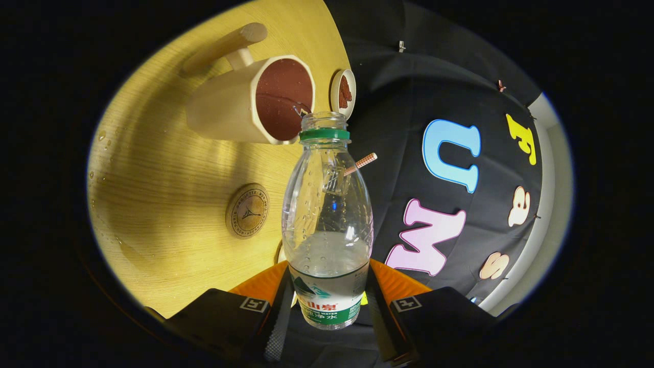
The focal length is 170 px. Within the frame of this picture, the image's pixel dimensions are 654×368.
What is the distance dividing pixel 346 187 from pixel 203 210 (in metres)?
0.19

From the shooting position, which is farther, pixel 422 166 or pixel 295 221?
pixel 422 166

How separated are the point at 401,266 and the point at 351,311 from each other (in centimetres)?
59.5

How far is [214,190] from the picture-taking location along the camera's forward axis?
7.25 inches

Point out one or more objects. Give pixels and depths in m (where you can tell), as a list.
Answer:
- clear plastic bottle (327, 215)
- small round dish (343, 93): 0.449 m
- round wooden coaster (247, 210): 0.236 m
- wooden table (163, 168)
- striped straw-like stick (361, 163)
- cream cup (245, 101)

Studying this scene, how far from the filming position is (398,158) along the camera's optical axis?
22.99 inches

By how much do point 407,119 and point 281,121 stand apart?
611mm

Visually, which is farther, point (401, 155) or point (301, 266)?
point (401, 155)

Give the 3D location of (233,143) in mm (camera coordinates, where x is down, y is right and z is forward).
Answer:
(-76, -138, 199)

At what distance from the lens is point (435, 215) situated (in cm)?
54.6

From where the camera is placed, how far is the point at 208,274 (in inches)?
6.69

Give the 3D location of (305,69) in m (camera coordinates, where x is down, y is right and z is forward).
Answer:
(-0.125, -0.024, 0.111)

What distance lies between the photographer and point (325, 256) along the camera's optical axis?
9.2 centimetres

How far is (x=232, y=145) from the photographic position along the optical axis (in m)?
0.20

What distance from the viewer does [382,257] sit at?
601 mm

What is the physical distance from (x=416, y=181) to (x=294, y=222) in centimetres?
58.2

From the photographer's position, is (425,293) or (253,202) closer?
(425,293)

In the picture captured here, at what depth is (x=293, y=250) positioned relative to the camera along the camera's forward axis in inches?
3.87
